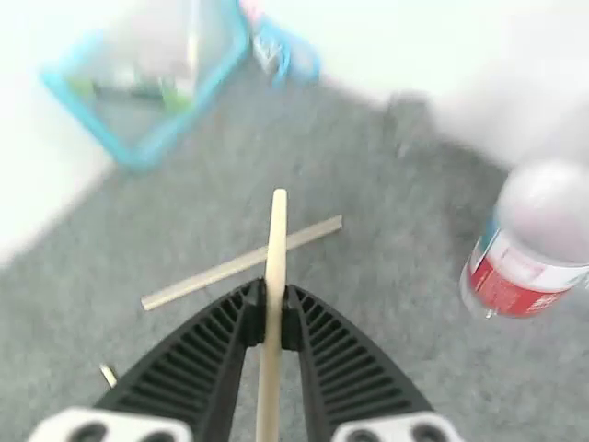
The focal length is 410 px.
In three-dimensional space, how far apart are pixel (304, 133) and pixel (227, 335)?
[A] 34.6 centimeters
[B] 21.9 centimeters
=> A
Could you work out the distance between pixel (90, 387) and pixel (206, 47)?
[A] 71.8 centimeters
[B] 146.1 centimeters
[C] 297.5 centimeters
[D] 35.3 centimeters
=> D
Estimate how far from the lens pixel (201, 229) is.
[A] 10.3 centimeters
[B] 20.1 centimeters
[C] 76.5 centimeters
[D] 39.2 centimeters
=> D
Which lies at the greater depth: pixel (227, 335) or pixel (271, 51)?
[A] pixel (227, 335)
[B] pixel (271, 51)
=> B
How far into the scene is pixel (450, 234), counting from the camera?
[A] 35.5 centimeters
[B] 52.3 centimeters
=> A
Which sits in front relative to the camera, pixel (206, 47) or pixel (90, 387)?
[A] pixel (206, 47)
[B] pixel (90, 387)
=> B
